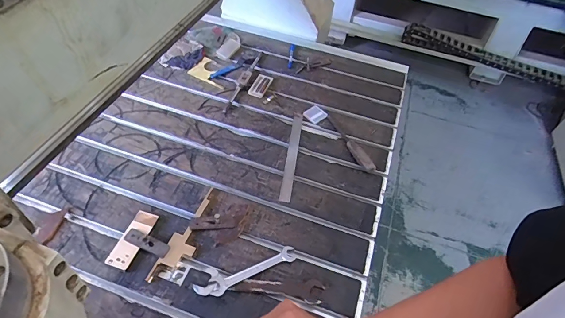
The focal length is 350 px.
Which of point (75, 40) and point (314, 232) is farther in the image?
point (314, 232)

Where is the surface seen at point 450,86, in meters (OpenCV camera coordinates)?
(1.136, -0.494, 2.393)

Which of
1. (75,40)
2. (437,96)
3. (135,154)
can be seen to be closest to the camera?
(75,40)

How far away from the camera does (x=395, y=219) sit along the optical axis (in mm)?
1747

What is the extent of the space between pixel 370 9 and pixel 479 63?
0.803m

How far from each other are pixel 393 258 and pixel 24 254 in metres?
1.540

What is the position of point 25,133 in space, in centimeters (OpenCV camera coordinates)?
(-33.1, -3.2, 45.6)

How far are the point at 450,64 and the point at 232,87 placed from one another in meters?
1.753

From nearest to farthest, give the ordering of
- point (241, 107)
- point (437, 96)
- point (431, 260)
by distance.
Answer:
point (241, 107)
point (431, 260)
point (437, 96)

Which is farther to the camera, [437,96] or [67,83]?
[437,96]

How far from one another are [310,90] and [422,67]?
1540 mm

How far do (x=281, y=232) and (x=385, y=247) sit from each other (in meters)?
0.974

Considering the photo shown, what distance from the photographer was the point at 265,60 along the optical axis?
3.995 feet

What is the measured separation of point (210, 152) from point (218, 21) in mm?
660

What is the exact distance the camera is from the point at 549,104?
2.298 m

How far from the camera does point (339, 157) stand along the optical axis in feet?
3.170

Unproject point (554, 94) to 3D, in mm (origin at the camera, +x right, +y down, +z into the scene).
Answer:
(1737, -411, 2254)

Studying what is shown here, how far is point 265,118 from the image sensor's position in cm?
103.7

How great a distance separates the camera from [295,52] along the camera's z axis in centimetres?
127.3

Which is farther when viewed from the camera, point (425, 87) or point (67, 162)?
point (425, 87)

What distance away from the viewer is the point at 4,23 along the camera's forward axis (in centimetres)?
39.3

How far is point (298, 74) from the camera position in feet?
3.887

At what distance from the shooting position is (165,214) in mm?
811
